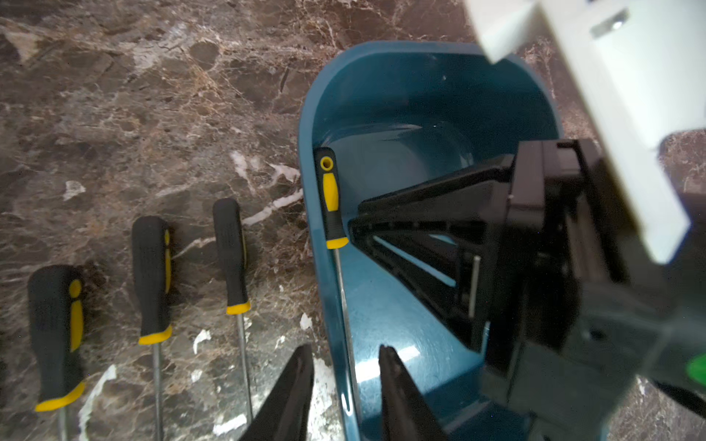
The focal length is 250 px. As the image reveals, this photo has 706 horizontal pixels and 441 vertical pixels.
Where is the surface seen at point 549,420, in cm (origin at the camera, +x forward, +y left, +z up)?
(7.0, -5.8, -5.3)

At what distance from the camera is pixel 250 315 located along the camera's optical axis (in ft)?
0.506

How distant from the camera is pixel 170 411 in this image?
13.9 centimetres

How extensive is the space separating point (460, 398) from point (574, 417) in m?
0.154

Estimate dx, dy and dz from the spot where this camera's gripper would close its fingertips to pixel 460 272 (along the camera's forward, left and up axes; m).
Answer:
(-0.001, -0.044, 0.032)

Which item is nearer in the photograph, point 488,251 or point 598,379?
point 598,379

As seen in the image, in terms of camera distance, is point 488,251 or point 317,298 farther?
point 317,298

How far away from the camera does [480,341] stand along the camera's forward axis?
0.099 metres

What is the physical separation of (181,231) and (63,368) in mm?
76

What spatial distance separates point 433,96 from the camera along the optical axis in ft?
0.545

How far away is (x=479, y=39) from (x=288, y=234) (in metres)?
0.134

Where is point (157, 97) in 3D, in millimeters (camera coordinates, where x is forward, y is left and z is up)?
(146, 111, 68)

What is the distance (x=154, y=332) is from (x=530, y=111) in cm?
24.9

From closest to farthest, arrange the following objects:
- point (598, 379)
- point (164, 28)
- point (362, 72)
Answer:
1. point (598, 379)
2. point (362, 72)
3. point (164, 28)

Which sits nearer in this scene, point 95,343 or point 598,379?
point 598,379

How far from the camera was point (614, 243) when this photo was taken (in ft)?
0.199

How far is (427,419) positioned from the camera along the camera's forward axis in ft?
0.204

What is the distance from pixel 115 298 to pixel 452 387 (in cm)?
23.1

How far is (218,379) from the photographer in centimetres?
14.7

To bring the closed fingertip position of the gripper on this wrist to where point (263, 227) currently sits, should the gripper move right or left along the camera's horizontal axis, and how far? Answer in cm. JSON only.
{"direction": "left", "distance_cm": 5.3}

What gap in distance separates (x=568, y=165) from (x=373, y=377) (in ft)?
0.523

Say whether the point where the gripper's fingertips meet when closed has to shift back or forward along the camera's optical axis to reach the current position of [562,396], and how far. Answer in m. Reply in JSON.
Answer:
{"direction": "back", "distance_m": 0.032}

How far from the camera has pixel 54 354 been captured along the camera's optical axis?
11.4 centimetres

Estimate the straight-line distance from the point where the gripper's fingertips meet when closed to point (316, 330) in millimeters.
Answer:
76

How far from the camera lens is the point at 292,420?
6.6 cm

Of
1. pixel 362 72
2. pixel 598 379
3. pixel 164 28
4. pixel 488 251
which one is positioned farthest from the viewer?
pixel 164 28

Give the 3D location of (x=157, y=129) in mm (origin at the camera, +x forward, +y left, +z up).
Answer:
(145, 110, 49)
